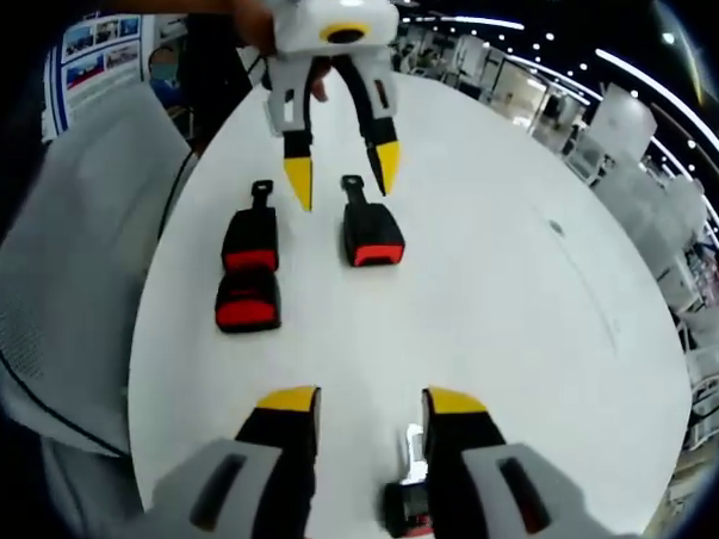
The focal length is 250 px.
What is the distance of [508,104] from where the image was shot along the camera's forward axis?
12.083 ft

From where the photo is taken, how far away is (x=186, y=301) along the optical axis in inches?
7.36

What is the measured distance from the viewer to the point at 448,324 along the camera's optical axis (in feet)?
0.684

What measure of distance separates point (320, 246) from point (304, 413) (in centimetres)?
18.2

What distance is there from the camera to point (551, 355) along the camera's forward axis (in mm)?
198

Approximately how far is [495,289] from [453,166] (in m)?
0.265

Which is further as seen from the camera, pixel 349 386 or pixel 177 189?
pixel 177 189

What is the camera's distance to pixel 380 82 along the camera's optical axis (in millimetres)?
156

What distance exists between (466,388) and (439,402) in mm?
112

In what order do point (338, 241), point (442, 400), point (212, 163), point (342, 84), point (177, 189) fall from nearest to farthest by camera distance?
point (442, 400)
point (338, 241)
point (177, 189)
point (212, 163)
point (342, 84)

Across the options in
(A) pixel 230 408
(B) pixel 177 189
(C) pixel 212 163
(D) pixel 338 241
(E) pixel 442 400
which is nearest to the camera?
(E) pixel 442 400

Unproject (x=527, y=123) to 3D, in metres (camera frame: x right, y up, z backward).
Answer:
(3.367, 2.985, -3.608)

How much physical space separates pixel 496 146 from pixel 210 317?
0.737 m

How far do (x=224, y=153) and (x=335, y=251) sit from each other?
29.2 cm

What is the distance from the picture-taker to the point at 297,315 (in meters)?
0.196

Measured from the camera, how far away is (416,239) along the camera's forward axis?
0.269m

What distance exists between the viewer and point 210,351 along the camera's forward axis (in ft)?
0.542

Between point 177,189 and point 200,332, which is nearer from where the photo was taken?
point 200,332

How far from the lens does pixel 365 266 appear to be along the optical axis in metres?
0.236

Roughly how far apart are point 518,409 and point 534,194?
0.438 meters

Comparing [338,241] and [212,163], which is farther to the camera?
[212,163]

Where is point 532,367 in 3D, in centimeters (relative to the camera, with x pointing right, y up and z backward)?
(16.8, -9.4, -18.9)

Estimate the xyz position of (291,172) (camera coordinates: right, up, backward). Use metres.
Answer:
(-0.051, 0.074, -0.176)
